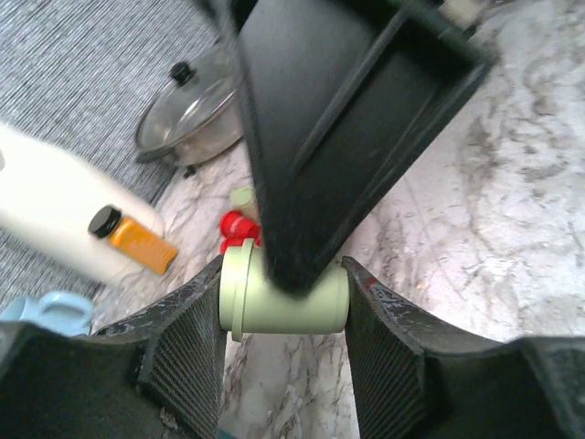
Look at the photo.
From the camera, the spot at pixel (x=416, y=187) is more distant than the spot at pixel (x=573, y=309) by 4.7 in.
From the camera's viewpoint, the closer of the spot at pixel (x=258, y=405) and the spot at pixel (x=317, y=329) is the spot at pixel (x=317, y=329).
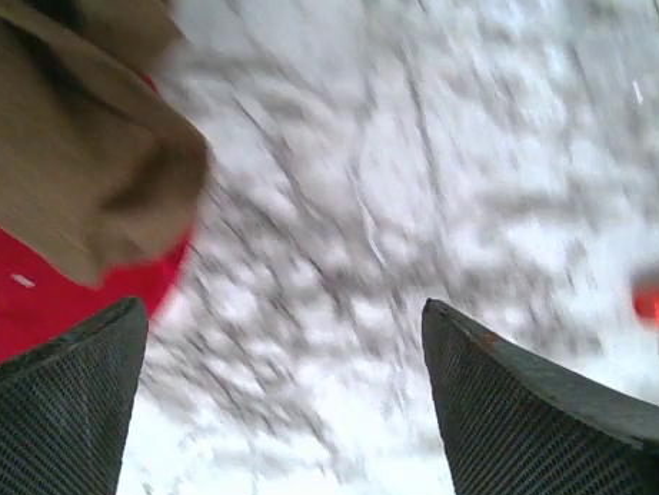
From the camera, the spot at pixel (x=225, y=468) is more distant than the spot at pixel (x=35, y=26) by 4.4 in.
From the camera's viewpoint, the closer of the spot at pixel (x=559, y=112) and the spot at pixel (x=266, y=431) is the spot at pixel (x=266, y=431).
